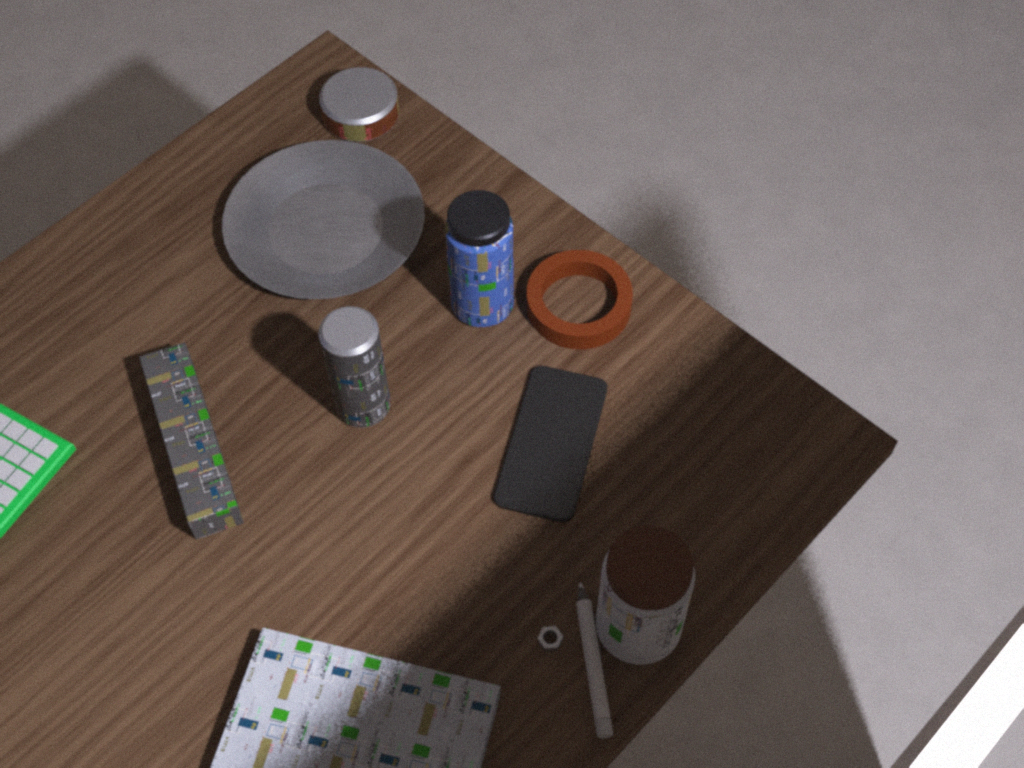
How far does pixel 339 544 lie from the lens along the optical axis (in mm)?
1228

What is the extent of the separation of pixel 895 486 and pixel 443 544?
3.629 ft

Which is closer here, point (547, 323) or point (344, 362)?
point (344, 362)

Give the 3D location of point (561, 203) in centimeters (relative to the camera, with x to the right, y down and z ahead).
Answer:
(5.3, -19.2, 143.4)

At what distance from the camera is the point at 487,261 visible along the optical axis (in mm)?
1253

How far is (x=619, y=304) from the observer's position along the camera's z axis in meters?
1.336

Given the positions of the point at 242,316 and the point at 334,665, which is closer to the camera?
the point at 334,665

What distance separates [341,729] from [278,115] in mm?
711

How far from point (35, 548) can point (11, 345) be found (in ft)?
0.756

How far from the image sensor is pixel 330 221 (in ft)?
4.654

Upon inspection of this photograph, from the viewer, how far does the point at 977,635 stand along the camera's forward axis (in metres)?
1.984

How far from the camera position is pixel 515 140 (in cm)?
249.3

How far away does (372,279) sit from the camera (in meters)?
1.359

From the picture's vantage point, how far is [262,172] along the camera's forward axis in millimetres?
1434

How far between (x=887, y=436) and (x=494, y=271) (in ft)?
1.328

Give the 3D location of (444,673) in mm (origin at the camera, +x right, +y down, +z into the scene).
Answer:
(-57, 245, 1141)

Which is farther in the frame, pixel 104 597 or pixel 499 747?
pixel 104 597
